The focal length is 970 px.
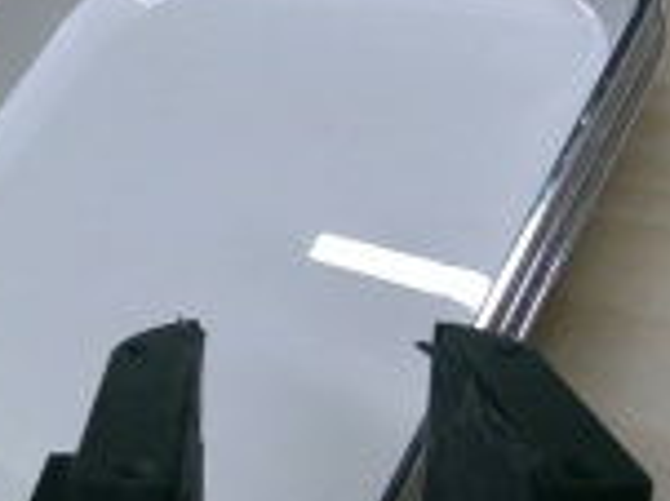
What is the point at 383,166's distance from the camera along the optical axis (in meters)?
0.189

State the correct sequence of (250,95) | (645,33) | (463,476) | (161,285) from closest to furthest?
(463,476) → (645,33) → (161,285) → (250,95)

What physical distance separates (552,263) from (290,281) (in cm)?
5.2

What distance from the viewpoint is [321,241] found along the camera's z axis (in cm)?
18.4

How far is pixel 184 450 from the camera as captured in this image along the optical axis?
0.075 metres

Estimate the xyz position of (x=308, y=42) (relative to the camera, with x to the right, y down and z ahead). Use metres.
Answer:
(-0.006, -0.045, 0.216)

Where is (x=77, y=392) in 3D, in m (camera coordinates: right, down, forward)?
(-0.050, 0.028, 0.183)

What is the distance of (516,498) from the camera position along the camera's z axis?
75 mm

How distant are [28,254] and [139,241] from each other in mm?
28

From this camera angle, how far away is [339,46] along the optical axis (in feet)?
0.692

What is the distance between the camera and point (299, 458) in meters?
0.160

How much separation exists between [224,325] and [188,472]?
10.6cm

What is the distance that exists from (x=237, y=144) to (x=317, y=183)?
0.024m

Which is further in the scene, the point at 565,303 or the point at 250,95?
the point at 250,95

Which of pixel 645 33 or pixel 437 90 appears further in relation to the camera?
pixel 437 90

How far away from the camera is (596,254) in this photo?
0.168 metres

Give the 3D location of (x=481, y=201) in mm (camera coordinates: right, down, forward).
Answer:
(25, -8, 176)

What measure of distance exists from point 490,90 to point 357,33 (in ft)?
0.121

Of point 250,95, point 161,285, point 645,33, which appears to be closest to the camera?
point 645,33

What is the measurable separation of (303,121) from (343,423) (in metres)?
0.070

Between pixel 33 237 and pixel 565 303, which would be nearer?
pixel 565 303

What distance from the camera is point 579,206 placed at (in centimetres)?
15.2

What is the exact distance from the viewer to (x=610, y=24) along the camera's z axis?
0.184 meters
